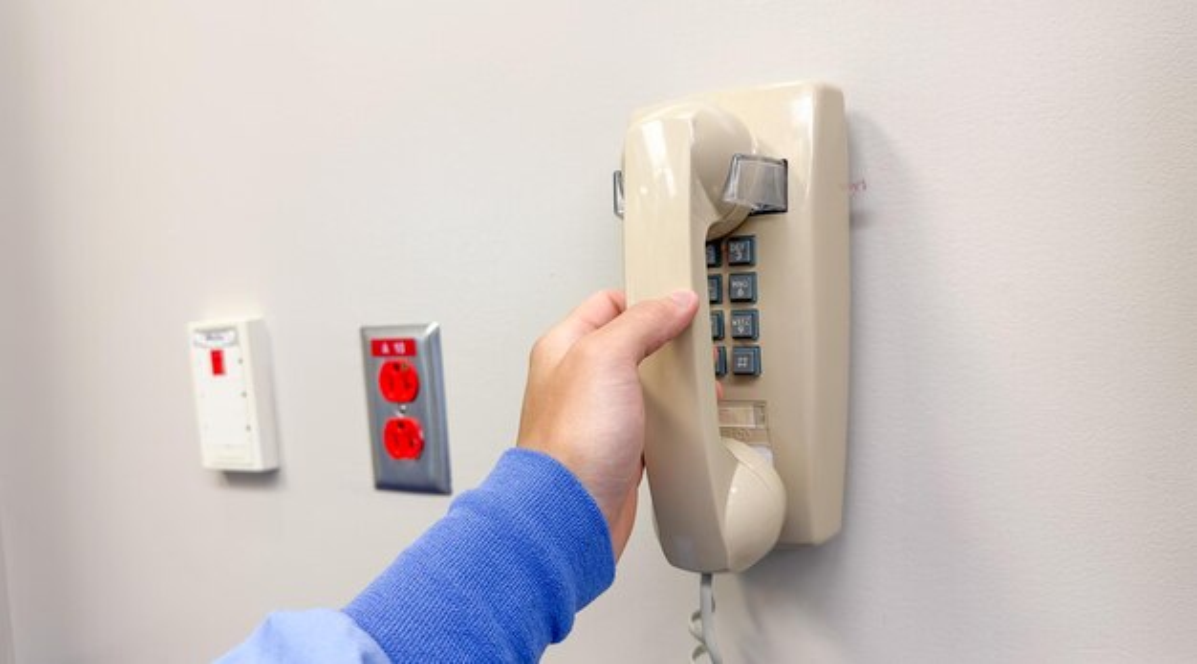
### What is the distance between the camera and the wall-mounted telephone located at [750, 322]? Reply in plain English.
Along the camera's viewing axis, the wall-mounted telephone located at [750, 322] is 632 mm out.

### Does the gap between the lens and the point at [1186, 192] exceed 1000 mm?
no

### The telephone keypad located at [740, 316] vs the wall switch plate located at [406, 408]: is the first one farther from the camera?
no

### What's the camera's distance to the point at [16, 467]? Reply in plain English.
Relative to the camera, the point at [16, 467] sits at a depth of 1084 mm.

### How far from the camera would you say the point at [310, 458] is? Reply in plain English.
The camera sees the point at [310, 458] at a depth of 873 mm.

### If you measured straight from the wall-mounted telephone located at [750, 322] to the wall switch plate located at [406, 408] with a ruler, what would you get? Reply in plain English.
The direct distance between the wall-mounted telephone located at [750, 322] and the wall switch plate located at [406, 408] works out to 273 mm.

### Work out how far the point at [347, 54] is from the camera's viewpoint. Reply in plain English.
The camera is separated from the point at [347, 54] by 814 mm.

